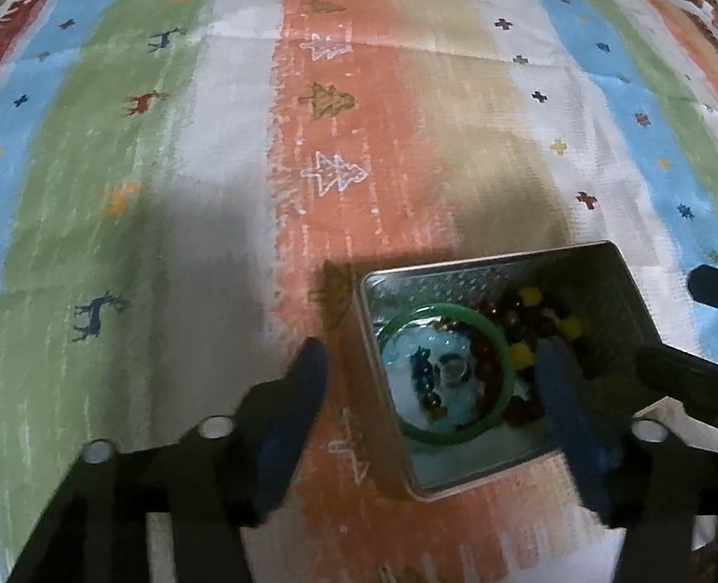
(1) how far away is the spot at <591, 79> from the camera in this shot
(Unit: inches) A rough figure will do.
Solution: The camera is 14 inches from the spot at <591, 79>.
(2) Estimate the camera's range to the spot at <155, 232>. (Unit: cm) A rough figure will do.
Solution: Maybe 23 centimeters.
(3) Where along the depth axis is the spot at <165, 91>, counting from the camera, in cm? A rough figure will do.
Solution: Depth: 27 centimeters.
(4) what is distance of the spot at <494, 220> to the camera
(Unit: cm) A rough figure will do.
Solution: Roughly 27 centimeters from the viewpoint.
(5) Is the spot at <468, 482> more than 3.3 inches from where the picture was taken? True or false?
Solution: true
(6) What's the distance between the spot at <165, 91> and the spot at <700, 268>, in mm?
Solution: 355 millimeters
